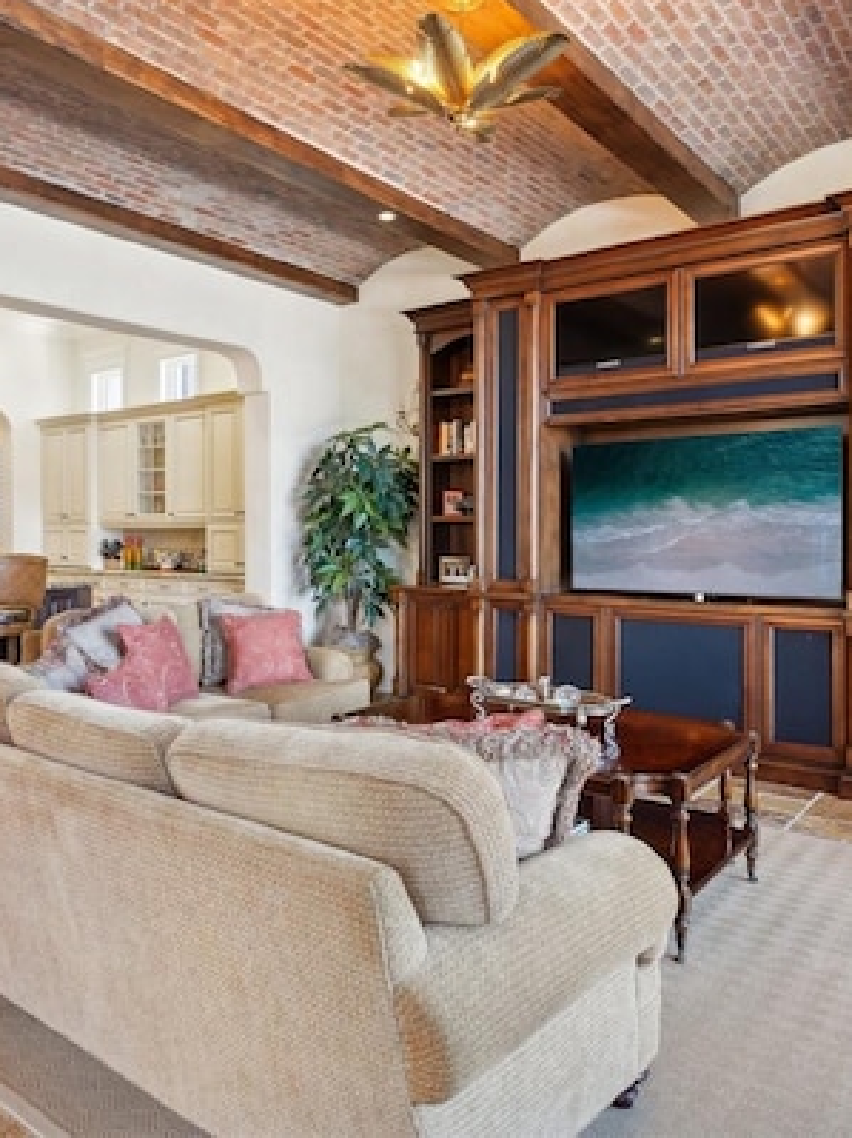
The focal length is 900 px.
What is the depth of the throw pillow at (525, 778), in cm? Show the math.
Edges: (420, 731), (585, 731)
Physical span ≈ 32.0 cm
Span in the image = 585 − 420 = 165 px
Depth = focal length × physical span ÷ span in the image = 900 × 32.0 ÷ 165 = 174.5 cm
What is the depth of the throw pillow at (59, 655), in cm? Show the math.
Edges: (68, 609), (68, 691)
Physical span ≈ 33.2 cm
Span in the image = 691 − 609 = 82 px
Depth = focal length × physical span ÷ span in the image = 900 × 33.2 ÷ 82 = 364.4 cm
